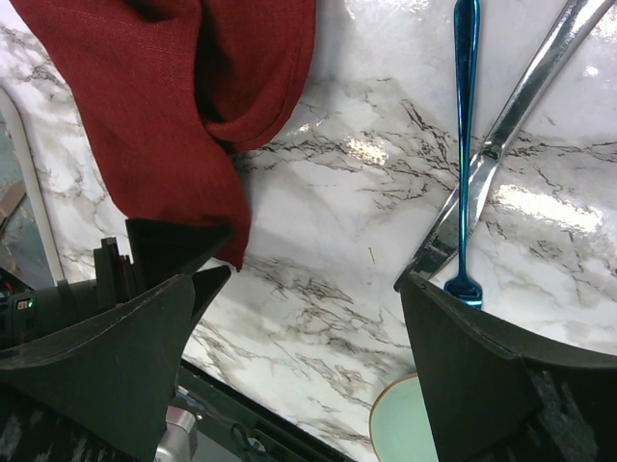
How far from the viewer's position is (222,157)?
0.26 m

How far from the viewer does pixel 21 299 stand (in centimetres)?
22.3

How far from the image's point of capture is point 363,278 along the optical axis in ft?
0.92

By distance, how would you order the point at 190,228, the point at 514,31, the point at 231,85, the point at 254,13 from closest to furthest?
1. the point at 514,31
2. the point at 254,13
3. the point at 231,85
4. the point at 190,228

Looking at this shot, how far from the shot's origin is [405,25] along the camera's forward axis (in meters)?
0.19

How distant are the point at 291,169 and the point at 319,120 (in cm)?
4.3

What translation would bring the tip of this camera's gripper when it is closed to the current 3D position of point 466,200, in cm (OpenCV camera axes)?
(9.5, -3.8, 6.8)

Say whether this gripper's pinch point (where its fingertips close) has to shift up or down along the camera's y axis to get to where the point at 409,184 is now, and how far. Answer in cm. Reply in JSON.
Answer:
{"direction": "up", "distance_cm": 5.0}

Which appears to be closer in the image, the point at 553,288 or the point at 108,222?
the point at 553,288

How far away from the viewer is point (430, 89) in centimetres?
20.3

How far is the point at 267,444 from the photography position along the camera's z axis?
0.46m

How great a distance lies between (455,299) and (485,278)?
140mm

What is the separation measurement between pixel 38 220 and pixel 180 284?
0.43 metres

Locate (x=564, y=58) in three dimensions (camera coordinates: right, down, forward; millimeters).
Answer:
(115, -80, 170)

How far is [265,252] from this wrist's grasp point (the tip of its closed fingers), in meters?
0.17

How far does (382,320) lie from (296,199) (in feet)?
0.38

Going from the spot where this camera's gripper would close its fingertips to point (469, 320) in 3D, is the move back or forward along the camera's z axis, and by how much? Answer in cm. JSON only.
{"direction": "back", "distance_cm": 5.4}

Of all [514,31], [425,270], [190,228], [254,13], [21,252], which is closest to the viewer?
[514,31]

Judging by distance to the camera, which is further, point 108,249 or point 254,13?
point 108,249

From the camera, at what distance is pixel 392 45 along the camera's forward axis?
20.1 cm

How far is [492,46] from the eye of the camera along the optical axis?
18.1 centimetres

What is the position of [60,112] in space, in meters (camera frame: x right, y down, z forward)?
(-0.241, -0.116, 0.359)

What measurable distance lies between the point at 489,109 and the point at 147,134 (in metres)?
0.22

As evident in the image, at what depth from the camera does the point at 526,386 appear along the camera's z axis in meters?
0.06

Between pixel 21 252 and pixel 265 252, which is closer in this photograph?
pixel 265 252

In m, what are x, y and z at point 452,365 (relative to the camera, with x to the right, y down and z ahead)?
(0.037, 0.034, 0.098)

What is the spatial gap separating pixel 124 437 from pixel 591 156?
0.22 meters
